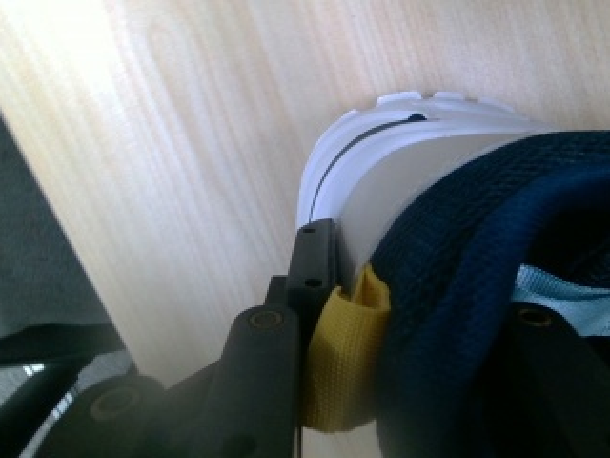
The picture puts pixel 195,291 at a depth of 180 mm.
The picture puts pixel 284,130 at a depth of 153 mm.
The picture puts pixel 50,119 at a depth of 168 mm.
The picture puts pixel 25,197 at a depth of 275 mm.
